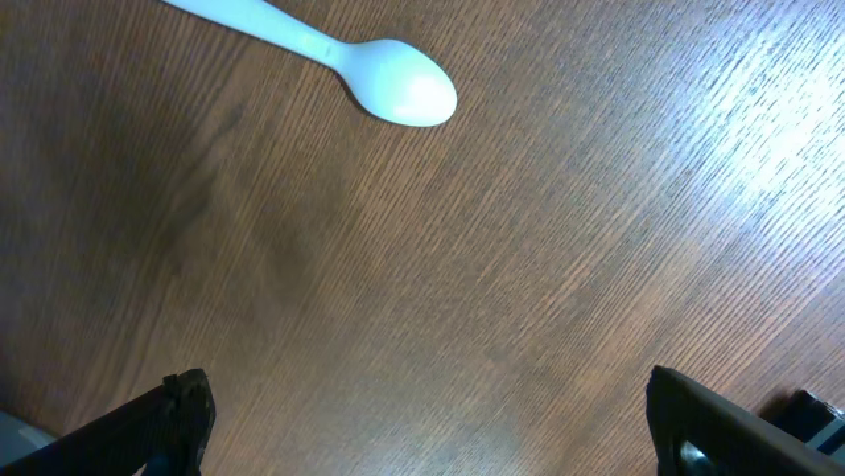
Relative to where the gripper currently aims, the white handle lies 6.8 centimetres to the left and 8.1 centimetres up.
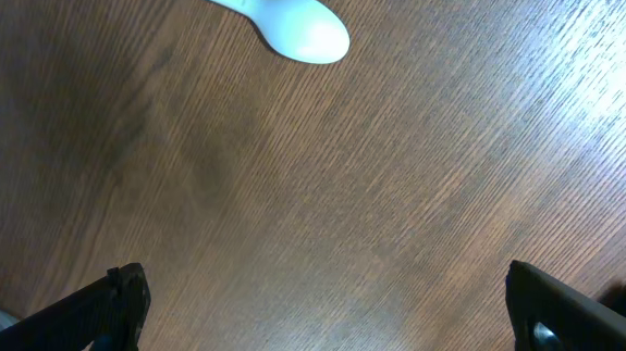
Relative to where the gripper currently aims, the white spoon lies 0.9 centimetres to the left and 5.3 centimetres up.
